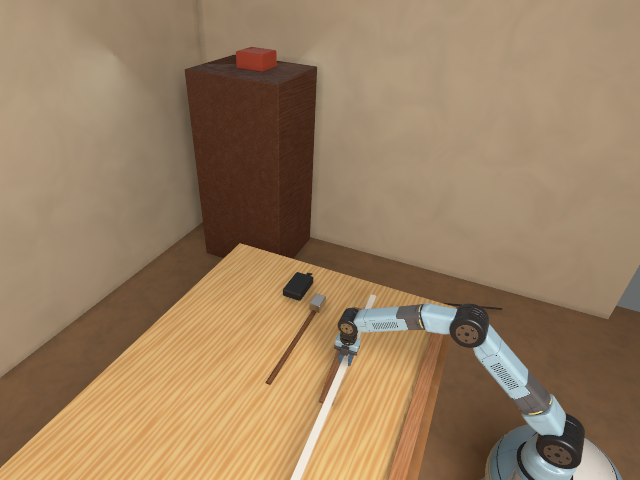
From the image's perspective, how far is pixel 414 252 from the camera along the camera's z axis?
3.846 metres

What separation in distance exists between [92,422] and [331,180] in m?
2.665

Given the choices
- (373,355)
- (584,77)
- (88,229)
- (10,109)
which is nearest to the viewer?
(373,355)

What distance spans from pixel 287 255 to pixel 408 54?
1.850 meters

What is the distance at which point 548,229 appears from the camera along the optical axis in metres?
3.273

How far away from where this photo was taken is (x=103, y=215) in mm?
3154

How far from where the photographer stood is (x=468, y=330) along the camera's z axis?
4.563 feet

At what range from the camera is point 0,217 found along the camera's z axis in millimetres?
2462

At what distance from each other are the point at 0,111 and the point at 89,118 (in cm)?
56.8

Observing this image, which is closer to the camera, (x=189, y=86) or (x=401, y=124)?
(x=189, y=86)

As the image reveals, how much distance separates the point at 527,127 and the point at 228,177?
2209 mm

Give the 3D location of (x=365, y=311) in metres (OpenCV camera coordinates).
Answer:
(0.171, 0.269, 1.619)

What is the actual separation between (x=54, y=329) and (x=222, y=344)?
1.722 m

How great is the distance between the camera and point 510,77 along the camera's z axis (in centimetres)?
286.7

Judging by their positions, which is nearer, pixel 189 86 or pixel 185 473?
pixel 185 473

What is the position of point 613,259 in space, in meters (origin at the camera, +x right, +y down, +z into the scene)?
(2.179, 0.145, 3.194)

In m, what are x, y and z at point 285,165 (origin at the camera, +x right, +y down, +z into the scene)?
(-0.259, -0.560, 3.235)

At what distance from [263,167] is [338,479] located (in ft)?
7.286

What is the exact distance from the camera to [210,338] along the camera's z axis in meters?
2.045

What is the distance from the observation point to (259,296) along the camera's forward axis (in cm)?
230.9

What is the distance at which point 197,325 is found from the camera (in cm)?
211.1

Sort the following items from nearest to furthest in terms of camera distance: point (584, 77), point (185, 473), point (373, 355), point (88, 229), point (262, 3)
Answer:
point (185, 473) → point (373, 355) → point (584, 77) → point (88, 229) → point (262, 3)

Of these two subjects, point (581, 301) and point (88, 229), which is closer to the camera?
point (88, 229)
